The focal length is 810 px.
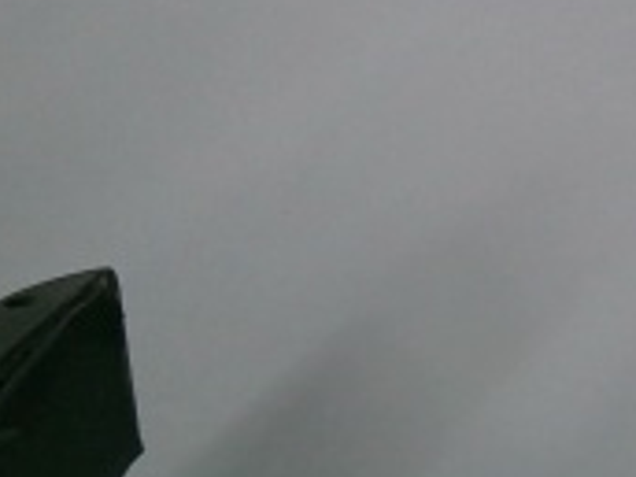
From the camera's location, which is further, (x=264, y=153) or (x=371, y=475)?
(x=264, y=153)

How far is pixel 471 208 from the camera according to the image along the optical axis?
0.537 feet

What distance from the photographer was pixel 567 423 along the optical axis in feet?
0.487

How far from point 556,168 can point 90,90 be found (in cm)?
9.7

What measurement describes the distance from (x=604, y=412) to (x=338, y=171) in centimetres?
7.1

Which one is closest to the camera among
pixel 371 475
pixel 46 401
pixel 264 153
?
pixel 46 401

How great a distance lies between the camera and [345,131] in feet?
0.553

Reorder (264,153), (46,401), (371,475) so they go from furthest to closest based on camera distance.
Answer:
(264,153), (371,475), (46,401)

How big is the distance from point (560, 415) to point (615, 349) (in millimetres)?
18

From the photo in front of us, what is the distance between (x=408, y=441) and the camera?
0.146 meters

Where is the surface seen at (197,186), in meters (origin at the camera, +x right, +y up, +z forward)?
(-0.023, 0.010, 0.162)

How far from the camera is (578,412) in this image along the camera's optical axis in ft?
0.490

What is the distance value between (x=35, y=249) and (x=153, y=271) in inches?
0.85

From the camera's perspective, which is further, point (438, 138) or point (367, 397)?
point (438, 138)

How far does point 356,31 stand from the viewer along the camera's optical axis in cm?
17.8

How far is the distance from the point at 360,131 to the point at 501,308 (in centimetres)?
4.7

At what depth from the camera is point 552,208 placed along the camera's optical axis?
16.5 centimetres

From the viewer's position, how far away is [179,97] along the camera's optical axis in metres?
0.169

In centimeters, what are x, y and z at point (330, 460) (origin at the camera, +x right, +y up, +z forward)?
(0.3, -4.0, 14.5)

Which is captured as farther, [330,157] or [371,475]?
[330,157]

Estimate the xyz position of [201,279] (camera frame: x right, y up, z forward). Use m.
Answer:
(-0.021, -0.008, 0.156)

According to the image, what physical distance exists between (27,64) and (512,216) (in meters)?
0.102

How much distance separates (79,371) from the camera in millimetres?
83
